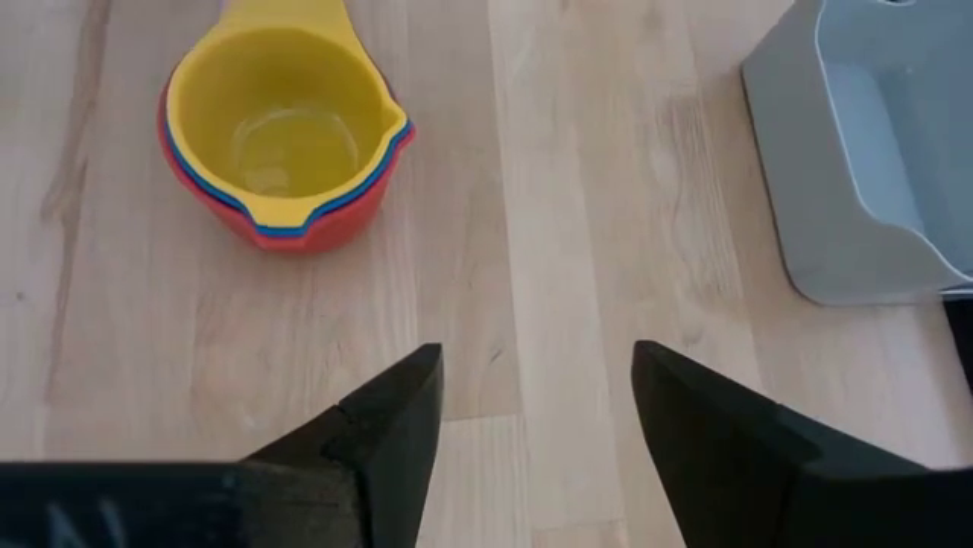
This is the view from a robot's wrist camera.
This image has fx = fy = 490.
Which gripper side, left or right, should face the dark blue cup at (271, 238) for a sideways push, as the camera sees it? left
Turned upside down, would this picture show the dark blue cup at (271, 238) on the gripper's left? no
